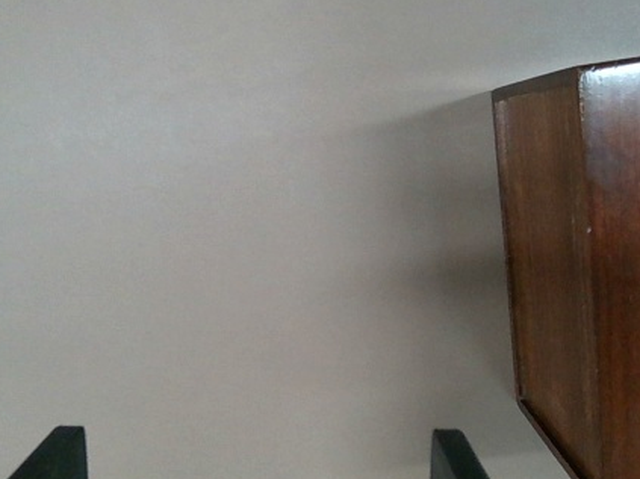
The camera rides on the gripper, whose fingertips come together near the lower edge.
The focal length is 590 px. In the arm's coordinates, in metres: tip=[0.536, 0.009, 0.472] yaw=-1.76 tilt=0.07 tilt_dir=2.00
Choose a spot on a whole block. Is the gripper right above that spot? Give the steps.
Whole block: pixel (639, 160)
Where the gripper would land: (311, 239)
Offset right in the image ~ 0.234 m
Offset up in the image ~ 0.081 m
Image right, in the arm's axes = (cos(yaw), sin(yaw)) = (cos(-1.76), sin(-1.76)) = (-0.188, -0.982)
Image up, in the arm's axes = (-sin(yaw), cos(yaw)) = (0.982, -0.188)
Move = offset right * image right + offset up * image up = 0.234 * (-0.188, -0.982) + 0.081 * (0.982, -0.188) = (0.036, -0.245) m
Target = tip + move = (0.536, 0.009) + (0.036, -0.245) = (0.572, -0.236) m
Length of the move = sqrt(0.036**2 + (-0.245)**2) = 0.248 m
Lined up (within 0.02 m)? 0.248 >= 0.02, so no
